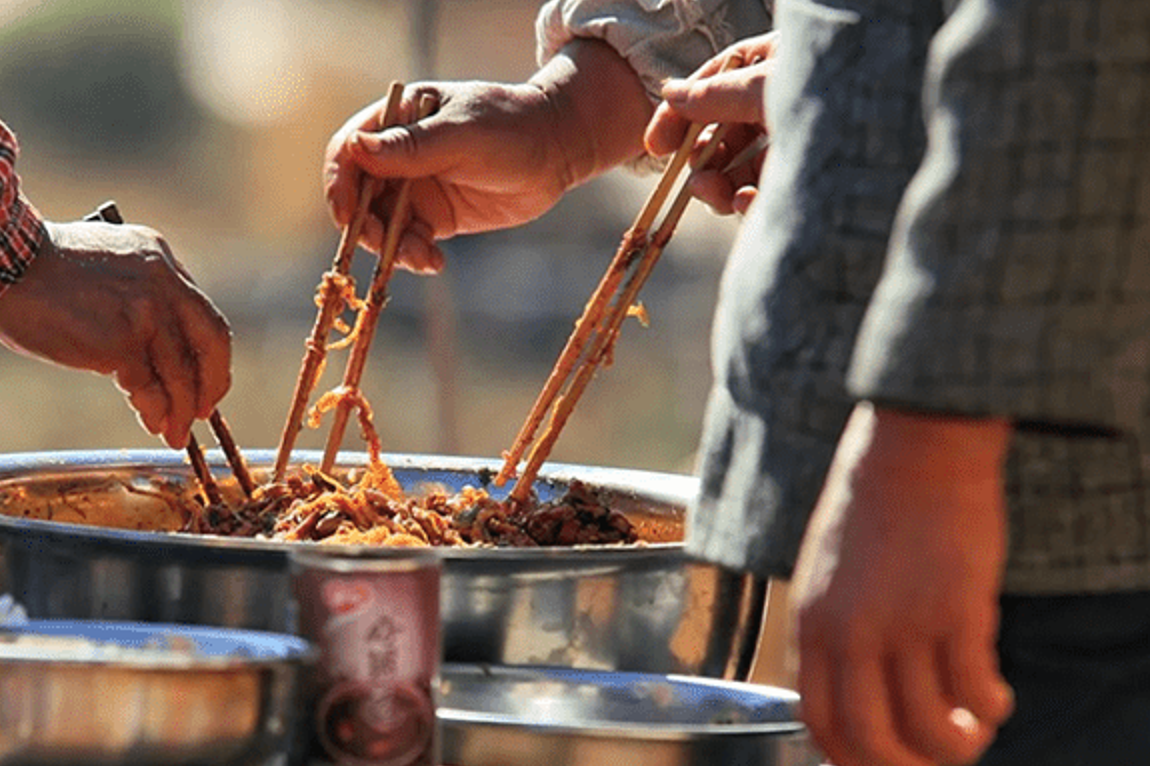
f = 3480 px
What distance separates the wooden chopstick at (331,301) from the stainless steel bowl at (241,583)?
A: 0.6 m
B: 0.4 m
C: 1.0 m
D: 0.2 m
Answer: B
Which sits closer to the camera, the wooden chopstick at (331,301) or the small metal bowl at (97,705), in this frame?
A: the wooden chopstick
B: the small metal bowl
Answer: B
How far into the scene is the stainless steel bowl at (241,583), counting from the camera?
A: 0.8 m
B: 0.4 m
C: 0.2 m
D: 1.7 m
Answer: D
